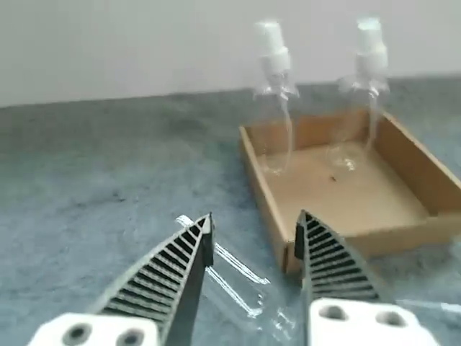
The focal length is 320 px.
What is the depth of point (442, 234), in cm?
25.1
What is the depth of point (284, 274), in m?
0.248
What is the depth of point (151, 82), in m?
0.457
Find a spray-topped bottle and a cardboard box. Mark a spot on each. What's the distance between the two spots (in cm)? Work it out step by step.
Spray-topped bottle: at (274, 97), depth: about 27.8 cm
Cardboard box: at (399, 205), depth: about 29.3 cm
Gap across the image: about 14.7 cm
Depth gap = 29.3 - 27.8 = 1.5 cm
Distance = sqrt(gap across the image^2 + depth gap^2) = sqrt(14.7^2 + 1.5^2) = 14.8 cm
